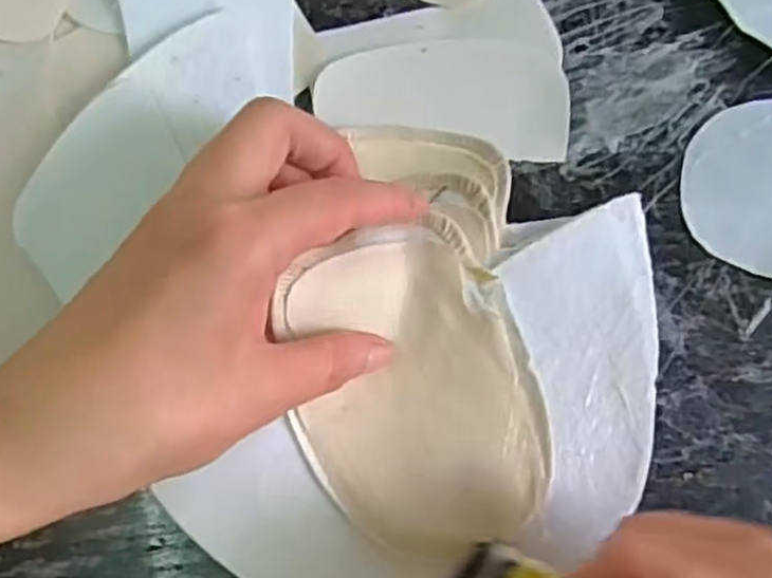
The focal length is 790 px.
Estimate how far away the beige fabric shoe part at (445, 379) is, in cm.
26.7
